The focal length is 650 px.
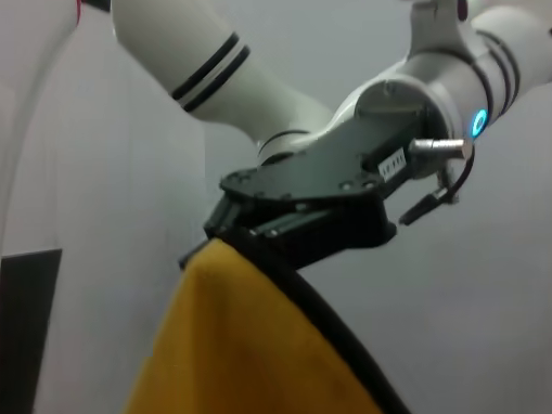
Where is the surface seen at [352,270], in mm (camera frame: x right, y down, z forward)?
(88, 72, 745)

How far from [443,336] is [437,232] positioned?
0.382 feet

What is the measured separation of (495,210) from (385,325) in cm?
17.6

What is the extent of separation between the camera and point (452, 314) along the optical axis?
722 mm

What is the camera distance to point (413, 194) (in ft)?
2.420

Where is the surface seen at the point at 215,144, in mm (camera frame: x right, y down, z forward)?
(-71, -73, 772)

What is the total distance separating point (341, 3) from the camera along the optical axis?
28.46 inches

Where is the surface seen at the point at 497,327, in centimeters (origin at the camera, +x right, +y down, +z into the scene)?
(24.0, 13.1, 71.0)

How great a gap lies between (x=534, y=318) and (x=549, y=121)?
209 mm

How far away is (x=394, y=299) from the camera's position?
0.737 m

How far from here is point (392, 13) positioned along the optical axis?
27.97 inches

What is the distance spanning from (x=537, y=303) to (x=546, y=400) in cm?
10.4

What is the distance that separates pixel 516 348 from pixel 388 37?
0.365 m

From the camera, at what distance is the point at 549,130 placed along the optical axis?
67.9 cm

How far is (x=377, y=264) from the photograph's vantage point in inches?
29.03

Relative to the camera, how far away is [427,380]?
732mm

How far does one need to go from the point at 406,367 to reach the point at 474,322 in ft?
0.301

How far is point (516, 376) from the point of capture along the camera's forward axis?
708mm
